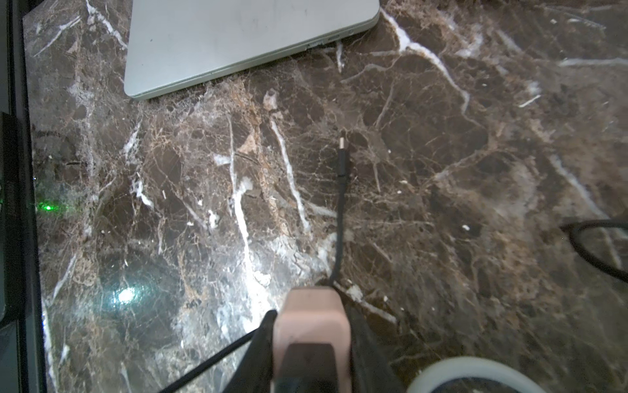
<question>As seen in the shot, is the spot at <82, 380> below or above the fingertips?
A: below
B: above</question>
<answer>A</answer>
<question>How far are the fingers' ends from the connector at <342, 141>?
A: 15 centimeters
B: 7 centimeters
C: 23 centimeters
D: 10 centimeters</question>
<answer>D</answer>
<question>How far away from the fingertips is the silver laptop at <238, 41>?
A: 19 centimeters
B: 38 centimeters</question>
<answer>A</answer>
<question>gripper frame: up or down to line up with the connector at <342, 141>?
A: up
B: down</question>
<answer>A</answer>
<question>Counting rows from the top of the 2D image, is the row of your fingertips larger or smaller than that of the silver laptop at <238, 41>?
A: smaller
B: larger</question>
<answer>B</answer>
